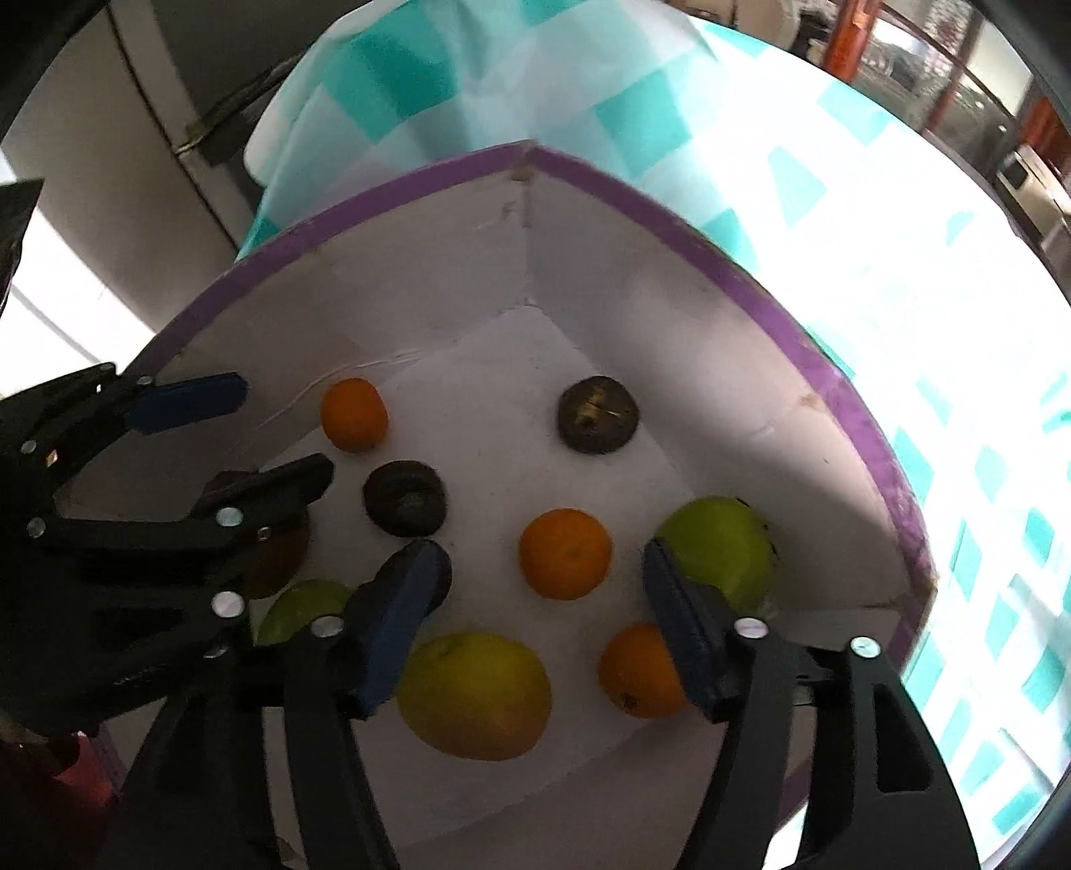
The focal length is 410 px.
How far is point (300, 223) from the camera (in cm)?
12.9
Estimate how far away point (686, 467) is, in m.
0.205
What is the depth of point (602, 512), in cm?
20.4
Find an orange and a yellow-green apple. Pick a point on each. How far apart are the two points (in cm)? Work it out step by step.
Orange: at (566, 553), depth ~ 16.6 cm
Yellow-green apple: at (477, 697), depth ~ 12.9 cm
Offset in the image plane ~ 5.8 cm
Depth offset = 16.6 - 12.9 = 3.7 cm
Distance = sqrt(offset in the image plane**2 + depth offset**2) = sqrt(5.8**2 + 3.7**2) = 6.9 cm
